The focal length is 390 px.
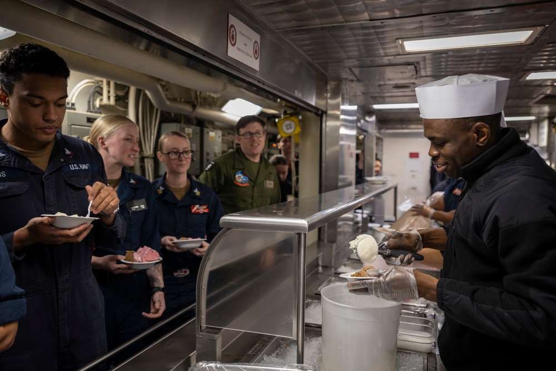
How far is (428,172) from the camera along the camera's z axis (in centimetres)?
935

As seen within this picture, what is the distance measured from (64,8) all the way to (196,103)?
405 cm

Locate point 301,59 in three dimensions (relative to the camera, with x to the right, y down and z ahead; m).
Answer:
(0.17, -0.95, 2.96)

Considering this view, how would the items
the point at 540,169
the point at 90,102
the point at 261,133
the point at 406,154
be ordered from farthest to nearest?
1. the point at 406,154
2. the point at 90,102
3. the point at 261,133
4. the point at 540,169

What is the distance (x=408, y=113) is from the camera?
670 centimetres

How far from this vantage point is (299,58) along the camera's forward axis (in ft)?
9.66

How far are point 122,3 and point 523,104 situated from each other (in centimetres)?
559

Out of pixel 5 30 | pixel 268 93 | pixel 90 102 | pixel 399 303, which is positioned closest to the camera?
pixel 399 303

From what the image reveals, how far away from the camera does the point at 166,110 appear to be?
4582 millimetres

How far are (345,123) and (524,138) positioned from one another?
7020 millimetres

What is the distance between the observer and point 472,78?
1.32 meters

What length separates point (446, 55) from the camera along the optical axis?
9.62 ft

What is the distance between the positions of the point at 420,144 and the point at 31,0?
9.04 m

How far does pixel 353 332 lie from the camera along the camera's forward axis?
123cm

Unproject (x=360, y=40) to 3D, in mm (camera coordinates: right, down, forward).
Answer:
(536, -939, 2562)

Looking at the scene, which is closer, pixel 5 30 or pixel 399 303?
pixel 399 303

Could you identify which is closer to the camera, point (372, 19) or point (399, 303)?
point (399, 303)

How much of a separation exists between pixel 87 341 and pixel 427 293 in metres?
1.33

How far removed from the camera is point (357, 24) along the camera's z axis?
2.25 m

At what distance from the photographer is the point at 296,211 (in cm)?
146

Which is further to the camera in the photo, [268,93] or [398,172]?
[398,172]

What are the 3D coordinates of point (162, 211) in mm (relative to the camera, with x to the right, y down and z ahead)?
(-764, 169, 2613)

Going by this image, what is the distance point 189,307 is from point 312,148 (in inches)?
89.1
